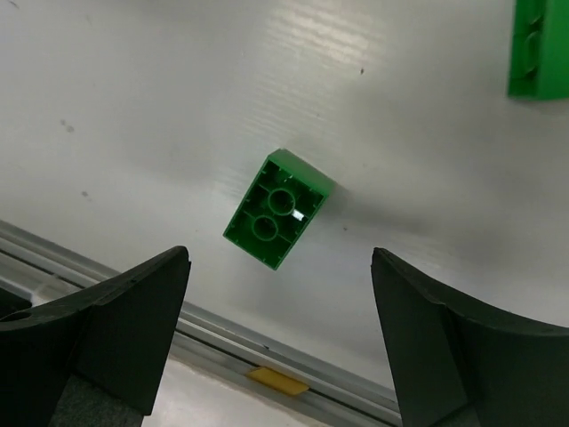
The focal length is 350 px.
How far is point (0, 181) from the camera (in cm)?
22.4
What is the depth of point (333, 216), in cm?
17.7
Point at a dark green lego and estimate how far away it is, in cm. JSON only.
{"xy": [540, 44], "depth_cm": 11.3}
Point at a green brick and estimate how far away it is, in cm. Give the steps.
Pixel: (287, 193)
Edges: (247, 252), (307, 162)
Size in pixels = sqrt((307 - 247)**2 + (252 - 162)**2) = 108 px
Physical size ~ 5.1 cm
Distance from the camera = focal length * physical size / size in pixels = 350 * 5.1 / 108 = 16.5 cm
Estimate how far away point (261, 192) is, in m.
0.16
